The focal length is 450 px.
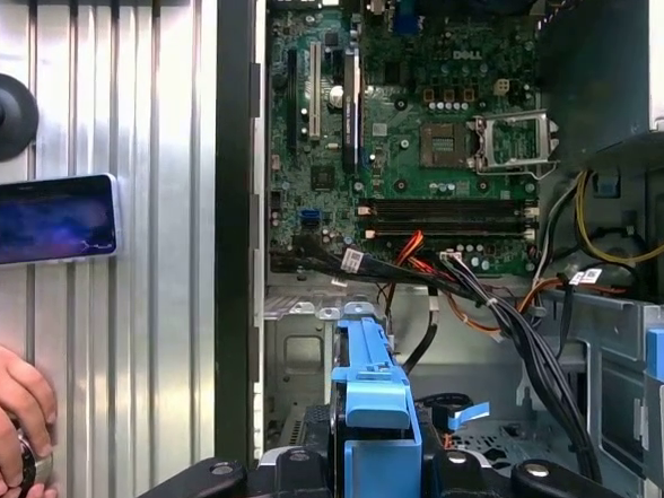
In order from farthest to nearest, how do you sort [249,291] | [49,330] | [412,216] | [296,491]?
[49,330] → [412,216] → [249,291] → [296,491]

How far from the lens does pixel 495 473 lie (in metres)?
0.11

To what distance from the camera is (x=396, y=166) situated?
40.9 centimetres

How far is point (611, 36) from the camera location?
0.30 m

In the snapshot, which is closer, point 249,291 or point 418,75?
point 249,291

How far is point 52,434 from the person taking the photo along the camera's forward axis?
43.0 cm

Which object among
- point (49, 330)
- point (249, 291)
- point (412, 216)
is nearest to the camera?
point (249, 291)

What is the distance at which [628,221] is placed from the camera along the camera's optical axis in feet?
1.35

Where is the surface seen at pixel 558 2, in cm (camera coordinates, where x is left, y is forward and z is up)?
(-18.4, 35.7, 20.0)

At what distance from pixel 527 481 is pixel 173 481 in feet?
0.27

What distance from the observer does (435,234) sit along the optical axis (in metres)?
0.40

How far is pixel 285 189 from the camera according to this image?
41.0cm

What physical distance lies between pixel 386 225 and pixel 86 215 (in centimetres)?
28.0

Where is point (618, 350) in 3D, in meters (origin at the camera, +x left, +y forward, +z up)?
(-0.186, 0.286, -0.066)

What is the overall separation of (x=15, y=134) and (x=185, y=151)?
0.531 feet

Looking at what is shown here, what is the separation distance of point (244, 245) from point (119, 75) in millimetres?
288

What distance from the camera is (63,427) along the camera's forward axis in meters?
0.43

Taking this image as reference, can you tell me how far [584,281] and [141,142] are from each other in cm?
40.2

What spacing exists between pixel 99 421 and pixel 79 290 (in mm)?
127

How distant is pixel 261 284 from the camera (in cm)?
26.1

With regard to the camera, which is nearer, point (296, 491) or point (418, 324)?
point (296, 491)

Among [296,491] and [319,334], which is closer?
[296,491]

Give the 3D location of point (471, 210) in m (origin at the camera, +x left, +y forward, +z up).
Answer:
(-0.125, 0.401, 0.035)
